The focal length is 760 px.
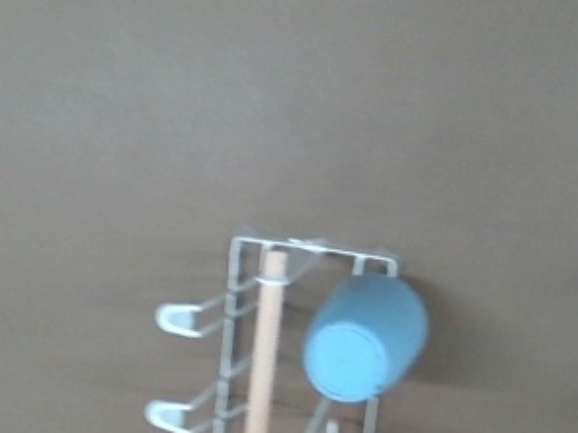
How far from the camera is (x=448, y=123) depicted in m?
0.601

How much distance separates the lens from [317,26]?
616 mm

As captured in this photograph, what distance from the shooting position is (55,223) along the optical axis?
66.9 centimetres

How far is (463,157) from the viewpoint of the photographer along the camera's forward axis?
0.600 meters

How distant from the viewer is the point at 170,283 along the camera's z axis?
0.651 meters

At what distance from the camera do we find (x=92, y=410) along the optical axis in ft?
2.205

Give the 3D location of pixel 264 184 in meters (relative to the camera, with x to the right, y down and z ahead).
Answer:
(-0.020, -0.025, 0.631)

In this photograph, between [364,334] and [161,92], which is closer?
[364,334]

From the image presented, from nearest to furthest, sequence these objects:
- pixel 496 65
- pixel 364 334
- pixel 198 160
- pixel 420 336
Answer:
pixel 364 334 → pixel 420 336 → pixel 496 65 → pixel 198 160

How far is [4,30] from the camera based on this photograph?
26.26 inches

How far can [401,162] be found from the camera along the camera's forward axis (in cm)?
60.9

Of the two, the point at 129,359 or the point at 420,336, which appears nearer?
the point at 420,336

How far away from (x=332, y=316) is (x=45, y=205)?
321 millimetres

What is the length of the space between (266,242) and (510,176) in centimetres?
20.0

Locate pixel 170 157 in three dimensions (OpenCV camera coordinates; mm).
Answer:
(-100, -49, 645)

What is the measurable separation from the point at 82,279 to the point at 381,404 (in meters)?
0.283

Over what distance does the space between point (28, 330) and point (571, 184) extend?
1.575 ft

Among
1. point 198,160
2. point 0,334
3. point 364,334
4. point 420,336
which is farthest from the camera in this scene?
point 0,334

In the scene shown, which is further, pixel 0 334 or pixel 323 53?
pixel 0 334

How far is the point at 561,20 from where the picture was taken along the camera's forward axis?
582mm

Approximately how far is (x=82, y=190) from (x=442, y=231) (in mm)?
308

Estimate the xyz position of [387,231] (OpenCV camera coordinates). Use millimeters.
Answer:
(79, 13, 614)

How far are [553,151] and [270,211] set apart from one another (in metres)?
0.225
